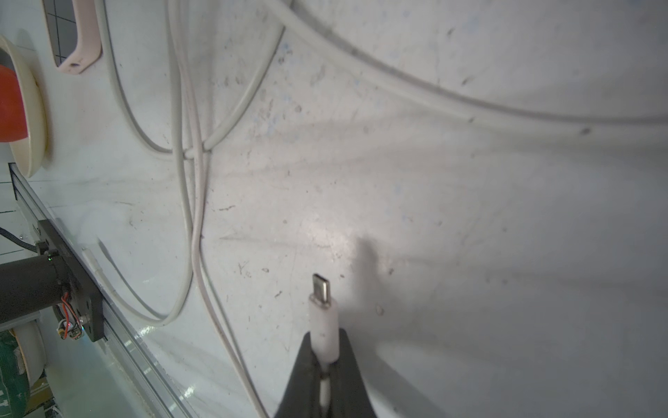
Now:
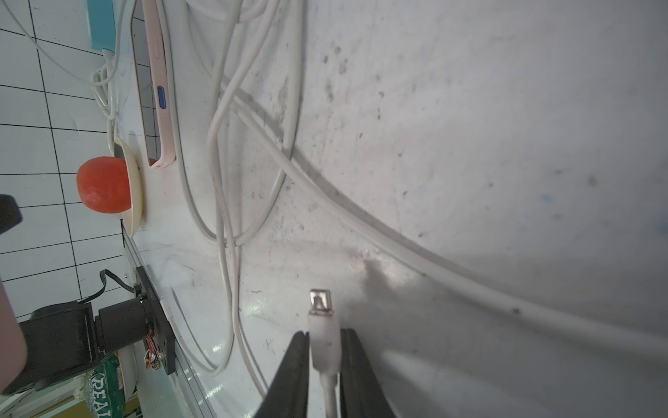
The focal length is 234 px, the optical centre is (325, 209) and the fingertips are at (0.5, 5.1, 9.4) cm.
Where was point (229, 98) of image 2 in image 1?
out of view
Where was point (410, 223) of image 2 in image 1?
[452, 69]
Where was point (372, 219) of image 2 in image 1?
[402, 75]
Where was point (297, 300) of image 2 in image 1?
[286, 205]
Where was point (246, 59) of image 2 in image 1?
out of view
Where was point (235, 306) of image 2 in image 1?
[196, 234]
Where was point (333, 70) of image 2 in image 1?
out of view
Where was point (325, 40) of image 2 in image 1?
out of view
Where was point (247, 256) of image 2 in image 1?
[216, 166]
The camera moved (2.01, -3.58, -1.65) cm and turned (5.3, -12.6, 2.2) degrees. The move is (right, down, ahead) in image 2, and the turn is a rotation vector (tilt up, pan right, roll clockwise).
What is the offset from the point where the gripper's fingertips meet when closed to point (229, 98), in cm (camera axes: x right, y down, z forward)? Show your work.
Same point in image 1: out of view, so can't triangulate
Depth ≈ 12.6 cm
Right of the camera ≈ -5.2 cm
Down from the camera ≈ -5.6 cm
Offset = (right, down, depth) - fingertips = (-5.2, -5.6, 12.6) - (0.5, 5.1, 9.4) = (-5.7, -10.7, 3.2) cm
Between the fingers? no
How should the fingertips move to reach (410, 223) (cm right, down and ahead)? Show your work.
Same point in image 1: (452, 69)
Lens distortion: small
Without the rotation = (452, 69) rotated by (-5.3, 12.6, -2.2) degrees = (513, 72)
Disparity in y = 72 - 223 = -151 px
Pixels from centre = 72 - 209 = -137 px
Depth = (focal length × move down - pixels from centre × move ahead) / disparity = (234 × (-3.58) - (-137) × (-1.65)) / (-151) = (-837.72 - 226.05) / (-151) = -1063.77 / (-151) = 7.0 cm
Right of the camera = (x - centre x) × depth / focal length = (410 - 325) × 7.0 / 234 = 2.5 cm
Down from the camera = (y - centre y) × depth / focal length = (223 - 209) × 7.0 / 234 = 0.4 cm
Offset = (right, down, depth) - fingertips = (2.5, 0.4, 7.0) - (0.5, 5.1, 9.4) = (2.0, -4.7, -2.4) cm
Between the fingers? no
